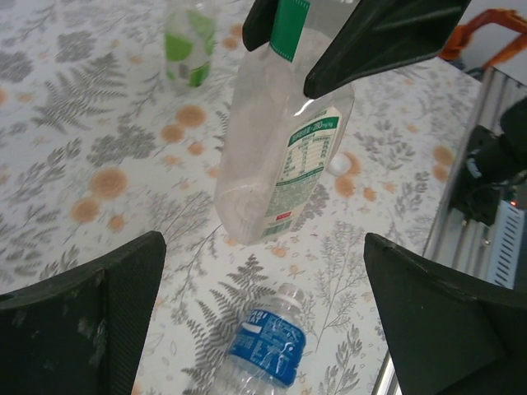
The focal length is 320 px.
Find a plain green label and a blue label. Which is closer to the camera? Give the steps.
Plain green label: pixel (291, 12), depth ≈ 13.8 cm
Blue label: pixel (268, 341), depth ≈ 28.4 cm
Comparison: 13.8 < 28.4
Closer: plain green label
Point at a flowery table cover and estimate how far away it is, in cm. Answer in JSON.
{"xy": [110, 158], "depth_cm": 40.0}
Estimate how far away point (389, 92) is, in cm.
57.4
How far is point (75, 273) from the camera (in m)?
0.09
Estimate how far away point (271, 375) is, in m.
0.28
